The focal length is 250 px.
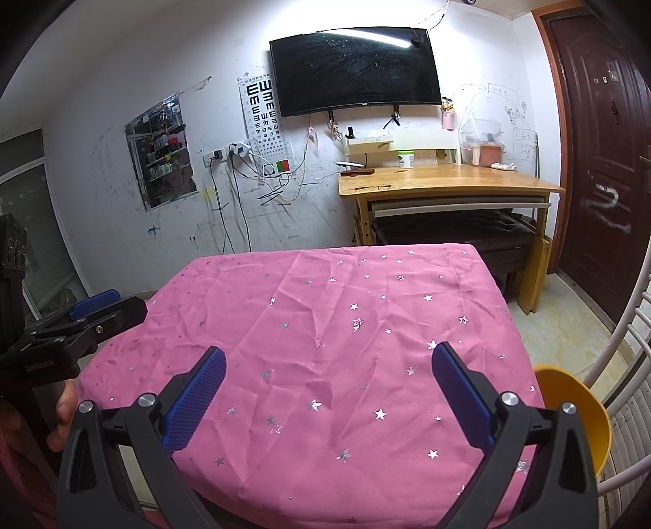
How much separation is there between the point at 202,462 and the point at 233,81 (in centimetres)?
179.0

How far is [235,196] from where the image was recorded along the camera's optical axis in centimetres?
154.6

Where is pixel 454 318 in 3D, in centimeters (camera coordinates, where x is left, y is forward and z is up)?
(-14.2, 24.9, -4.5)

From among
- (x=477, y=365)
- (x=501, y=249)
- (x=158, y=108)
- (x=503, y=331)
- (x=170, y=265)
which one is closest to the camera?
(x=477, y=365)

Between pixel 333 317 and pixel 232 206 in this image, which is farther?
pixel 232 206

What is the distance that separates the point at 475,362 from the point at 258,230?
1644 millimetres

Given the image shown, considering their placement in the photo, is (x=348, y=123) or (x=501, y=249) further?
(x=348, y=123)

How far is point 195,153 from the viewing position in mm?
1389

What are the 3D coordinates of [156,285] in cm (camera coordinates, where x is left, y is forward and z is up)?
(160.0, 196.1, -7.2)

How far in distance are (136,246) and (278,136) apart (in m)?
1.59

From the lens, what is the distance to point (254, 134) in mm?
1336

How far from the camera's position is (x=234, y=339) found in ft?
0.92

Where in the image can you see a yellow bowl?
(582, 411)

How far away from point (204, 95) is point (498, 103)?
78.94 inches

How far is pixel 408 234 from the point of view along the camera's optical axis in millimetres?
1115

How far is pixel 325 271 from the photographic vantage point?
38.3 centimetres

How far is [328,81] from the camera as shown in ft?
3.63

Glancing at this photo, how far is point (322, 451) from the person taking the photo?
153 mm
